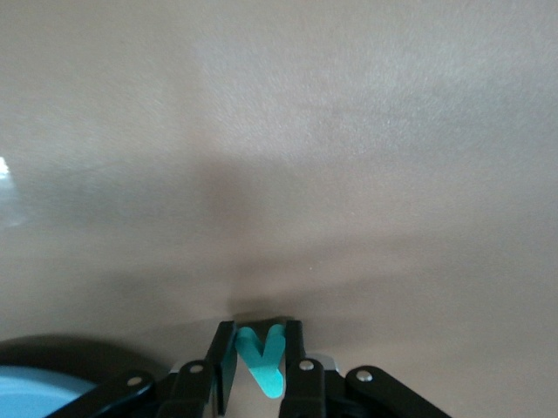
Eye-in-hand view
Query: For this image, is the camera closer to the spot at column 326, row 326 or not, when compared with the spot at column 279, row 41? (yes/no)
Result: No
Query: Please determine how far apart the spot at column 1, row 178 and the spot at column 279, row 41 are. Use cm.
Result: 13.3 centimetres
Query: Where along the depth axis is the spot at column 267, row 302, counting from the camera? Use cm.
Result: 16.1 centimetres
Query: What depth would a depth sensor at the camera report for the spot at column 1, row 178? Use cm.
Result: 14.5 centimetres
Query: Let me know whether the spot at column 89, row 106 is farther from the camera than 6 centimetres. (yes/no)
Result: Yes
